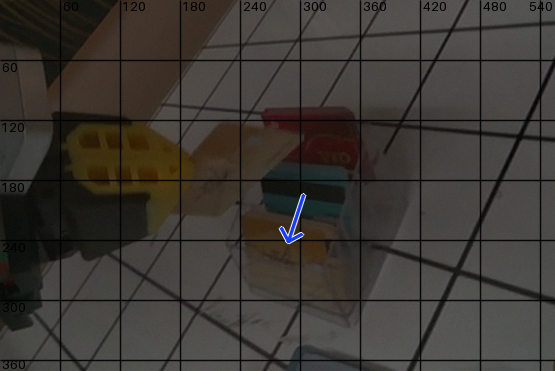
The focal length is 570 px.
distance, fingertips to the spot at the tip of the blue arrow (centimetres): 29
